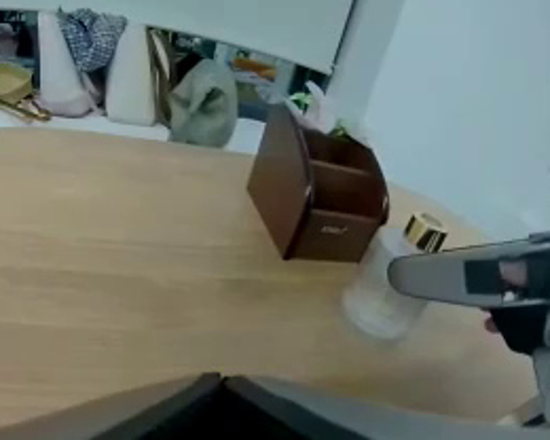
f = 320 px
Prompt: nearer the camera? the surface at (32,83) or the surface at (422,189)
Answer in a sentence.
Response: That's the surface at (32,83).

Prompt: camera to the container at (375,303) distance pls
Tell me briefly.
Response: About 0.25m from the camera.

Prompt: How far does the surface at (286,37) lie from the point of view of this shot? Tell me briefly.
Response: 0.92m, roughly.

